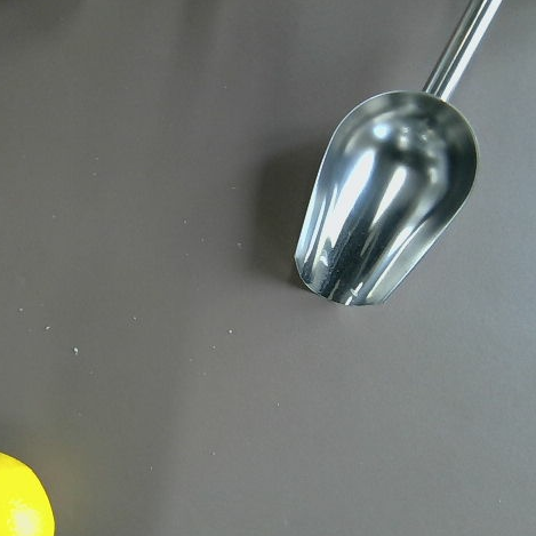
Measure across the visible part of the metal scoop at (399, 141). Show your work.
Actual size ≈ 8.9 cm
Opposite edges: (344, 120), (475, 172)
Size in the image = sqrt((475 - 344)^2 + (172 - 120)^2) = 141 px
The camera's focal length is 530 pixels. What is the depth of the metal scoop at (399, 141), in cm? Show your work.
Depth = focal length * actual size / size in the image = 530 * 8.9 / 141 = 33.5 cm
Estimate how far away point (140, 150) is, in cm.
39.6
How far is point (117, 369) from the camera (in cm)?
38.2
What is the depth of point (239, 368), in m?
0.377
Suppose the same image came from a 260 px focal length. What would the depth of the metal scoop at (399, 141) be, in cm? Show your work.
Depth = focal length * actual size / size in the image = 260 * 8.9 / 141 = 16.4 cm
